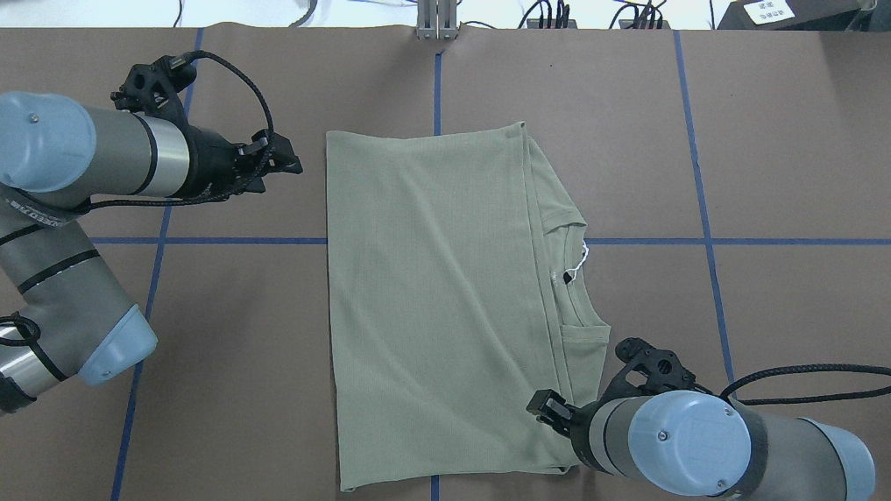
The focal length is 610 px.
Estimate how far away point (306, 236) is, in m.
0.898
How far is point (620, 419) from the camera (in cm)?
53.0
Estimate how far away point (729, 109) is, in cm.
98.5
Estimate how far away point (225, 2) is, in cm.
119.6
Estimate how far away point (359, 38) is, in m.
1.030
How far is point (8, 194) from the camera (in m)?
0.511
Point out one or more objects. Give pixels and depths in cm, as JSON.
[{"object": "aluminium frame post", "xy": [435, 19], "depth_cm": 99.1}]
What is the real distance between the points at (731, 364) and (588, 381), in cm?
19.9
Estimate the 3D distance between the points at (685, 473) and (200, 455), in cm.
60.7
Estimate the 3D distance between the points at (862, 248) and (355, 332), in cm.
74.8
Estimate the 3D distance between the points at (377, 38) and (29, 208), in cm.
67.4
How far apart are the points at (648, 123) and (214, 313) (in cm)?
72.4
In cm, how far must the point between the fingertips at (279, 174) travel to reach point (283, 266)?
15.8
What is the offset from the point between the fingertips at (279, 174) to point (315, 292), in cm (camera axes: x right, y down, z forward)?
2.5, 14.6, 9.3
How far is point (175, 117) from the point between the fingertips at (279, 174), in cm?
18.4
